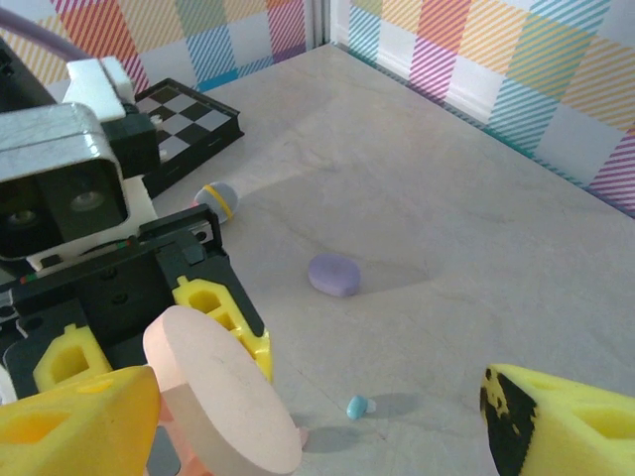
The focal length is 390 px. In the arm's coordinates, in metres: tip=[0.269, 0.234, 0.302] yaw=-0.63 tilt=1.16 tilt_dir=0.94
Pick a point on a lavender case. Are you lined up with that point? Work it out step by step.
Lavender case: pixel (334, 275)
Spot straight below the gripper: below the image
Gap right in the image ≈ 0.019 m
Gap up in the image ≈ 0.211 m
Image right, in the arm's axes = (cos(yaw), sin(yaw)) = (cos(-0.63), sin(-0.63)) = (0.808, -0.589)
Image up, in the arm's axes = (-sin(yaw), cos(yaw)) = (0.589, 0.808)
Move = gap right · image right + gap up · image up = 0.019 · (0.808, -0.589) + 0.211 · (0.589, 0.808) = (0.140, 0.159) m
Target = tip + move = (0.269, 0.234) + (0.140, 0.159) = (0.409, 0.393) m
Length of the move = √(0.140² + 0.159²) = 0.212 m
Lined up (within 0.02 m)? 0.212 ≥ 0.02, so no
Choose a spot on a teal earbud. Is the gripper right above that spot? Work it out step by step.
Teal earbud: pixel (356, 405)
Spot straight below the gripper: below the image
Gap right in the image ≈ 0.034 m
Gap up in the image ≈ 0.078 m
Image right, in the arm's axes = (cos(yaw), sin(yaw)) = (cos(-0.63), sin(-0.63)) = (0.808, -0.589)
Image up, in the arm's axes = (-sin(yaw), cos(yaw)) = (0.589, 0.808)
Move = gap right · image right + gap up · image up = 0.034 · (0.808, -0.589) + 0.078 · (0.589, 0.808) = (0.073, 0.043) m
Target = tip + move = (0.269, 0.234) + (0.073, 0.043) = (0.342, 0.277) m
Length of the move = √(0.073² + 0.043²) = 0.085 m
Lined up (within 0.02 m)? 0.085 ≥ 0.02, so no
